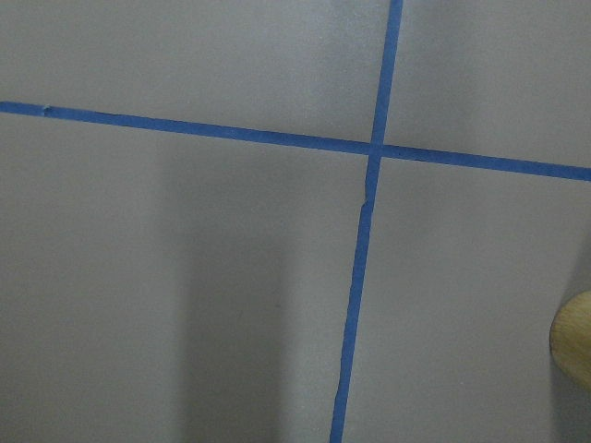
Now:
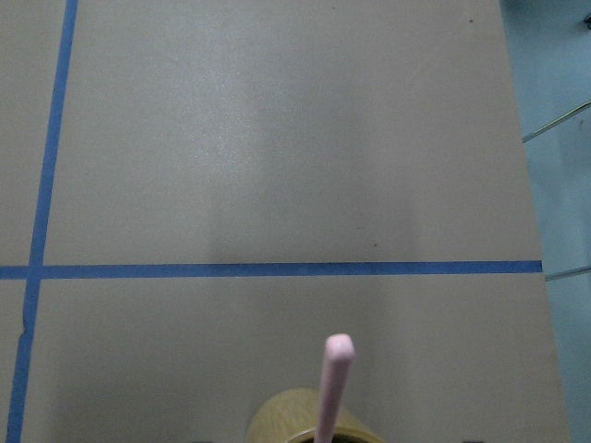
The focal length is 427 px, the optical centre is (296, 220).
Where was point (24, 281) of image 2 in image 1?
[367, 156]
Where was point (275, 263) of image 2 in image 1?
out of view
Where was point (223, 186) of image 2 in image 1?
[562, 84]
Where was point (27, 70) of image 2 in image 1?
out of view
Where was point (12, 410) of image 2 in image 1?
[355, 264]
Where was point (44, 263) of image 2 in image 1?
[384, 143]
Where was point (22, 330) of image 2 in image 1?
[364, 200]
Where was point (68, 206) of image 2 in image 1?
[408, 89]
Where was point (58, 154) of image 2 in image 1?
[400, 34]
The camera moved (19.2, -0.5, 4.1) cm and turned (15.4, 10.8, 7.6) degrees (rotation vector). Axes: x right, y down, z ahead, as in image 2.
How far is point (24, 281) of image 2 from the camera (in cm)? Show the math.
Match in image 1: (367, 156)
Lens distortion: small
With the camera's turn undone = (367, 156) rotated by (-15.4, -10.8, -7.6) degrees = (284, 268)
Shift in x = 284 − 24 = 260 px
Pixels from centre = 284 − 296 = -12 px
Depth = (focal length × move right − pixels from centre × move ahead) ÷ shift = (427 × 19.2 − (-12) × 4.1) ÷ 260 = (8198.4 − (-49.2)) ÷ 260 = 8247.6 ÷ 260 = 31.7 cm
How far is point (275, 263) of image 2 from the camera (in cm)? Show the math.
Match in image 1: out of view, so can't triangulate
Estimated depth ≈ 33.6 cm
